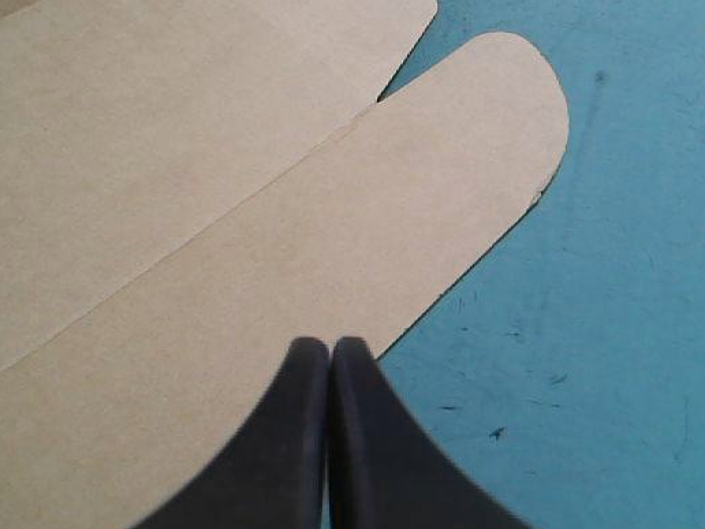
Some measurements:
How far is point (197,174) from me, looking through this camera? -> 12.8 inches.
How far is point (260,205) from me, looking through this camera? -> 12.4 inches.
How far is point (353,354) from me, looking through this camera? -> 4.4 inches.
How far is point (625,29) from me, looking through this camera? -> 15.5 inches.
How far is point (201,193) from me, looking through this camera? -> 12.6 inches.
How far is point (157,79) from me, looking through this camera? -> 14.4 inches.
